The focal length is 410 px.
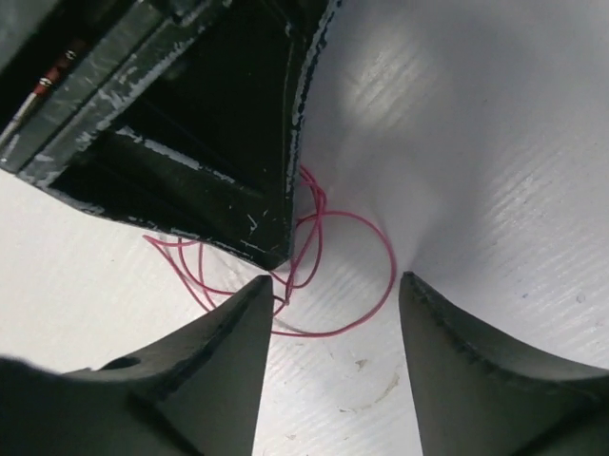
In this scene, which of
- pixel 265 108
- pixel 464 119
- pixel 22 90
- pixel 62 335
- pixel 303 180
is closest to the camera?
pixel 22 90

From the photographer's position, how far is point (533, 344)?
142 millimetres

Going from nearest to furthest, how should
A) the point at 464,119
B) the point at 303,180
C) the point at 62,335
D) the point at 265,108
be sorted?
the point at 265,108
the point at 464,119
the point at 303,180
the point at 62,335

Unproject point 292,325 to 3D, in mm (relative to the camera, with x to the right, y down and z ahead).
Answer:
(-5, 39, 168)

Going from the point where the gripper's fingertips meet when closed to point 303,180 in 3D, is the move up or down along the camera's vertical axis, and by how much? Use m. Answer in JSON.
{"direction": "up", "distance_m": 0.033}

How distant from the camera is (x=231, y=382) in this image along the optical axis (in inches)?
3.53

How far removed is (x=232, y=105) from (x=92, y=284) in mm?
131

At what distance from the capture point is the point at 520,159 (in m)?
0.12

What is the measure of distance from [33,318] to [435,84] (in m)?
0.21

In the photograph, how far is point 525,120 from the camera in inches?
4.50

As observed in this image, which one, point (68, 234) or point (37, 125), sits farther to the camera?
point (68, 234)

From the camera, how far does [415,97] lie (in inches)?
4.74

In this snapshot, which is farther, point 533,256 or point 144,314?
point 144,314

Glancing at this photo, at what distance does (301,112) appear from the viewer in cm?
10.1

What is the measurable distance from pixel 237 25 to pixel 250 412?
0.09 metres

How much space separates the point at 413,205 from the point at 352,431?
113 mm

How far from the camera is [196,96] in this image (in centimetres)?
9.3

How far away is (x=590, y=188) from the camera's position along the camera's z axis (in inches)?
4.59

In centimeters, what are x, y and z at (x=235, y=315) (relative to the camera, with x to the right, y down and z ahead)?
(-1.7, 2.1, 10.2)

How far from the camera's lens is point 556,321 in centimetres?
13.6

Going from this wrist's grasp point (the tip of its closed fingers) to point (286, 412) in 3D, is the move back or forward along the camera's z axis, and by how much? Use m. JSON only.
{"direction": "forward", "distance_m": 0.040}

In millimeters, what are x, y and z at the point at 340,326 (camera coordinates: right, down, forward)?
(14, 39, 161)

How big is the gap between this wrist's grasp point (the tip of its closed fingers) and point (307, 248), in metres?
0.01

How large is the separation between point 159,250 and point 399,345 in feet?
0.34

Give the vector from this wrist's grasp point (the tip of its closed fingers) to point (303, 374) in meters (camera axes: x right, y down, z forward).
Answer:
(-0.011, 0.047, 0.028)

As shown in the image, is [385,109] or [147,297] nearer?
[385,109]

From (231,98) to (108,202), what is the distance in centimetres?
3.7
